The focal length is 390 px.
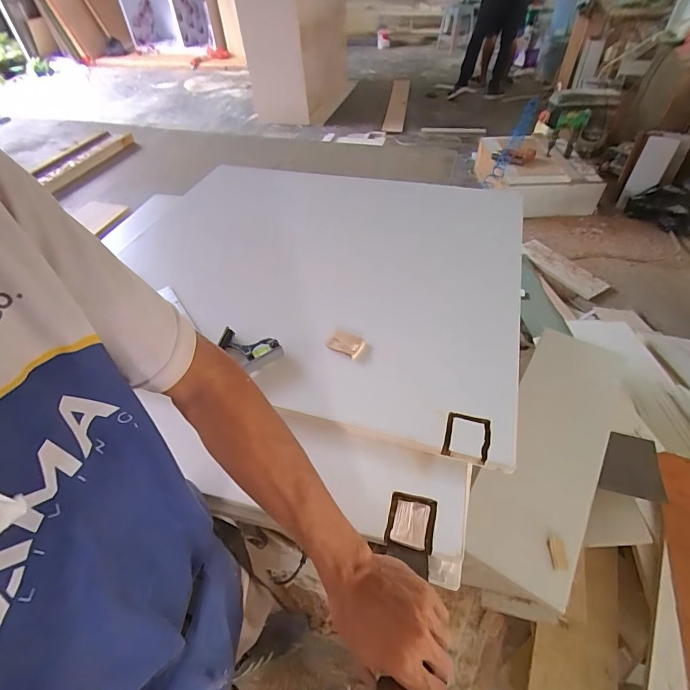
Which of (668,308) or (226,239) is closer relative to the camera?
(226,239)

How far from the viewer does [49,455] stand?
0.787 ft

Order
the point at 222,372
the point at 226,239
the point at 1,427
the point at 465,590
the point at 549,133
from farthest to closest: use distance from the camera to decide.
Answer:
1. the point at 549,133
2. the point at 226,239
3. the point at 465,590
4. the point at 222,372
5. the point at 1,427

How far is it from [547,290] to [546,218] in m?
0.575

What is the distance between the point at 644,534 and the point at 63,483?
34.23 inches

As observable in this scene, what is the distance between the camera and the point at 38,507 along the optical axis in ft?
0.778

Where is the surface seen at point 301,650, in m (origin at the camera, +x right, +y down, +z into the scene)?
(-0.119, 0.832, 1.063)

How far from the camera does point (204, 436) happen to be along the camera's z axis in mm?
378

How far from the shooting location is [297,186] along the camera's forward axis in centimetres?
95.3

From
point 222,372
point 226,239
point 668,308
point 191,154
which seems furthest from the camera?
point 668,308

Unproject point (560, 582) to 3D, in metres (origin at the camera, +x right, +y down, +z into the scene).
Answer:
(0.339, 0.375, 0.616)

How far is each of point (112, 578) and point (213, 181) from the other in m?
0.933

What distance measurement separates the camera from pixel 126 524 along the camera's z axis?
0.311 m

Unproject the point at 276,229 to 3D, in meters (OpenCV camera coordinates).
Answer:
(-0.174, -0.291, 0.986)

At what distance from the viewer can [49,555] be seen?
0.249 meters

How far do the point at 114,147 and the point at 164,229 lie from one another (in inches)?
27.58

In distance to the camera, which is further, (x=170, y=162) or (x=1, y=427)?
(x=170, y=162)

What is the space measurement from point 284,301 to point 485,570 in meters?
0.785

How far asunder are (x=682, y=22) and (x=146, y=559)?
2.545m

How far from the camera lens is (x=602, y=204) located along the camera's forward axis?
6.956 feet

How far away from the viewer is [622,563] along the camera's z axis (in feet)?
2.773

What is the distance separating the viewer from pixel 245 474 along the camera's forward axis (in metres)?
0.378

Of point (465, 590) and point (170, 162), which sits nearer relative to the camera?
point (465, 590)
